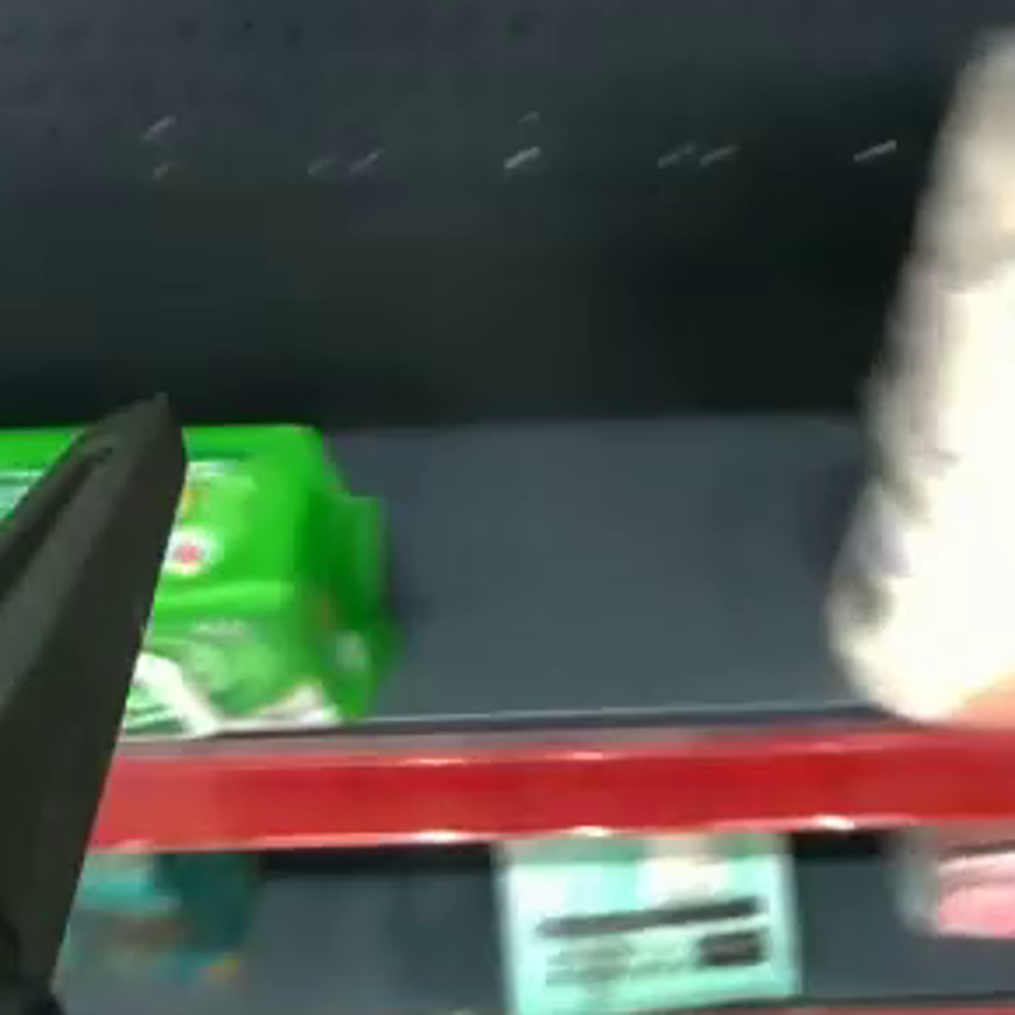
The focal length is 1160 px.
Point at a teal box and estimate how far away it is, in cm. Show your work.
Location: (652, 915)
Opposite edges: (501, 935), (794, 907)
Apparent size = √((794 - 501)² + (935 - 907)²) = 294 px
Real size ≈ 17.8 cm
Depth = focal length × real size / apparent size = 1160 × 17.8 / 294 = 70.2 cm
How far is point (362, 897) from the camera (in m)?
0.739
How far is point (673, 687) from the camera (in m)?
0.397
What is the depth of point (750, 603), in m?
0.418
